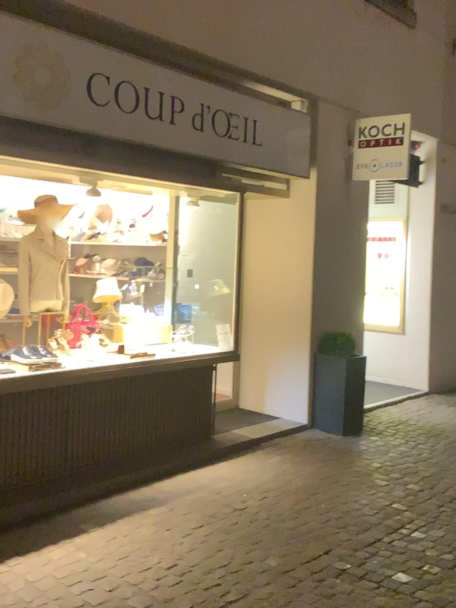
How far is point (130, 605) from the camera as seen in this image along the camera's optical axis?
10.7 ft

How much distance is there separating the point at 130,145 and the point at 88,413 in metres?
1.90

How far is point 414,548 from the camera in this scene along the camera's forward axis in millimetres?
3888

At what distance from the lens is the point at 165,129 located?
4858 mm

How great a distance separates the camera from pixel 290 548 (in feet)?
12.7

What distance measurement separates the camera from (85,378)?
4720mm

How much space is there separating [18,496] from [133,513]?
723 mm

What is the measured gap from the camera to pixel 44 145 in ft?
14.0

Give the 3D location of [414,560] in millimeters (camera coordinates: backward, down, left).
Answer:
(-3726, 1376, -1006)

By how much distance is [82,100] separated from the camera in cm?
431

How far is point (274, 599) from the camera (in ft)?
10.9

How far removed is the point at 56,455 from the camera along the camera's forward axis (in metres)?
4.76

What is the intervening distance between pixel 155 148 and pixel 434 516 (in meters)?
3.10

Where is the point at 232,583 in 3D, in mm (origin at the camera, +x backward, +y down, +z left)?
(-3476, 1382, -25)

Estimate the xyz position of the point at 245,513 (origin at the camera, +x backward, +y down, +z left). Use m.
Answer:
(-4.34, 1.30, -0.11)
